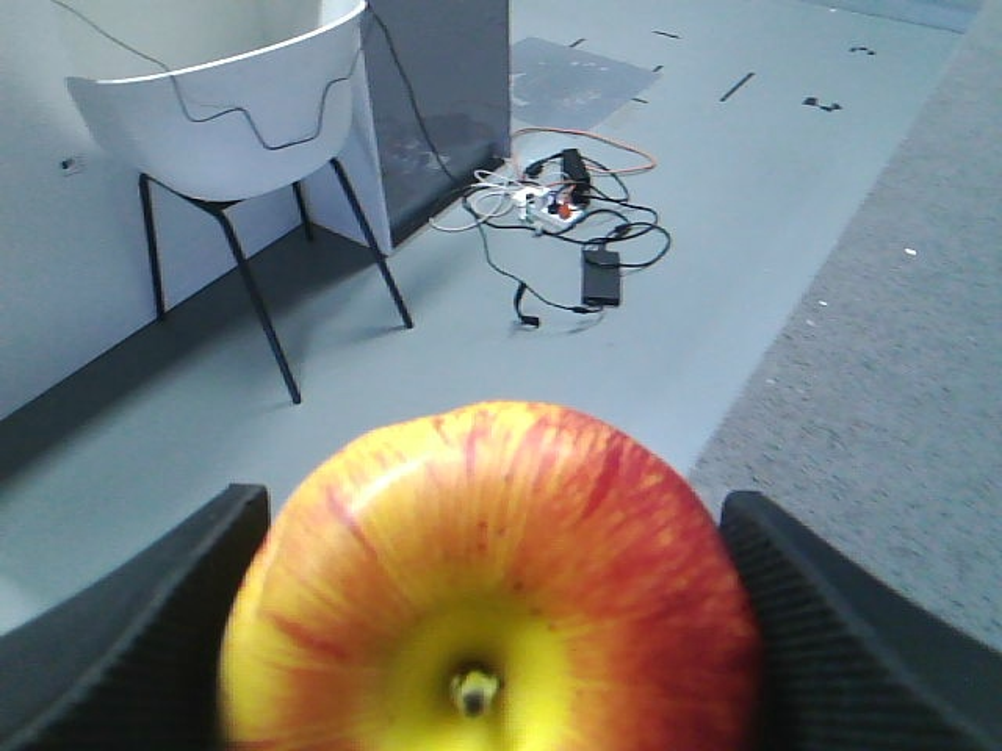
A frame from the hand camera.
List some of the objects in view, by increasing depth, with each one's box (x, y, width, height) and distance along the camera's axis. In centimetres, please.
- white chair: [67, 0, 346, 404]; 138.0 cm
- black power adapter: [581, 249, 41, 58]; 205.8 cm
- white power strip: [512, 186, 70, 47]; 228.0 cm
- black power adapter: [560, 149, 32, 58]; 231.6 cm

